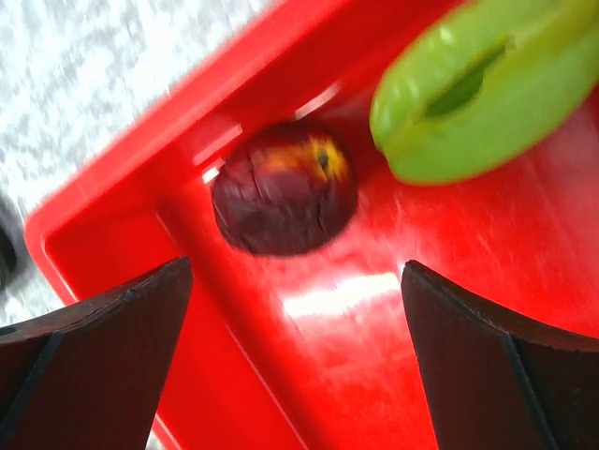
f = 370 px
Measured from the camera, the closer of point 99,162 and point 487,44 is point 487,44.
The distance between the lens and point 519,216 is 0.179 metres.
The image puts point 74,82 at a depth of 0.241 metres.
Point 547,108 is at a depth of 0.128 metres.
In camera coordinates, point 17,25 has a depth of 0.240 metres.
